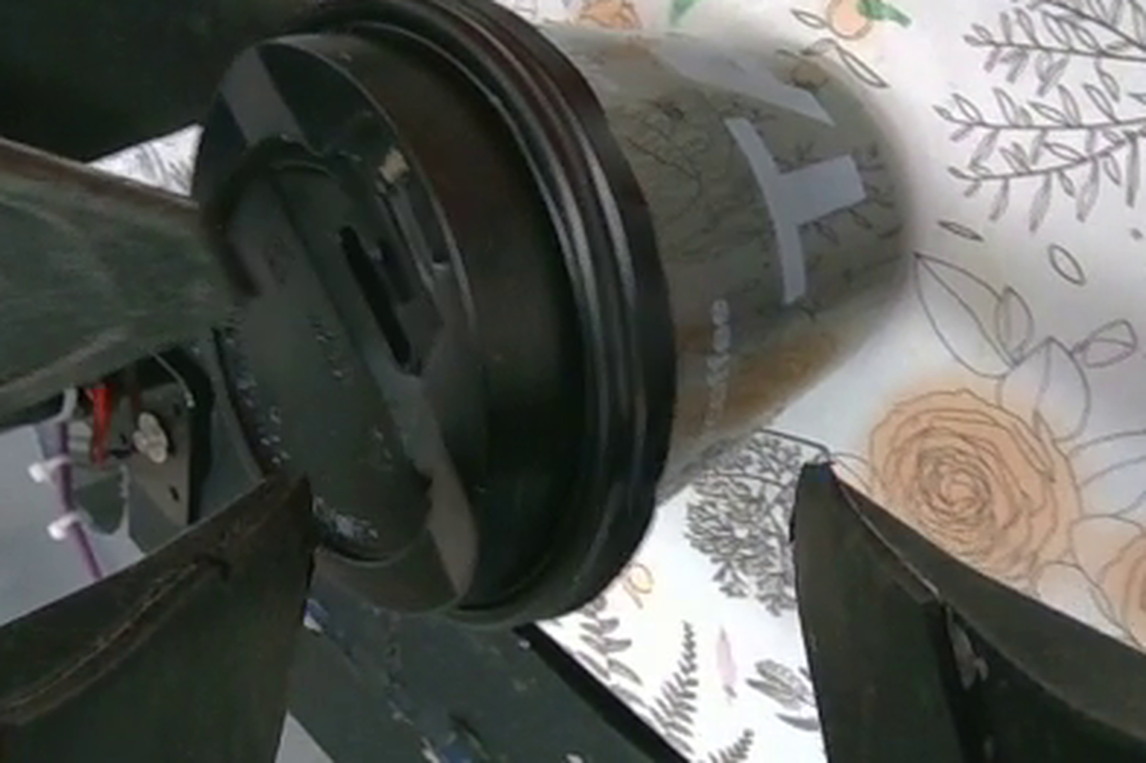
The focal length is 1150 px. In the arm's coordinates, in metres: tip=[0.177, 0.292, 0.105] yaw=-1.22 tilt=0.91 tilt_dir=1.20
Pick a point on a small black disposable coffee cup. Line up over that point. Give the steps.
Small black disposable coffee cup: pixel (551, 255)
Spot straight below the gripper: (551, 502)
Gap right in the image ≈ 0.006 m
Gap up in the image ≈ 0.035 m
Image right, in the arm's axes = (cos(yaw), sin(yaw)) = (cos(-1.22), sin(-1.22)) = (0.344, -0.939)
Image up, in the arm's axes = (-sin(yaw), cos(yaw)) = (0.939, 0.344)
Move = gap right × image right + gap up × image up = 0.006 × (0.344, -0.939) + 0.035 × (0.939, 0.344) = (0.035, 0.006) m
Goal = tip + move = (0.177, 0.292) + (0.035, 0.006) = (0.212, 0.298) m
Length of the move = √(0.035² + 0.006²) = 0.036 m
Already lined up (within 0.02 m)? 0.036 ≥ 0.02, so no
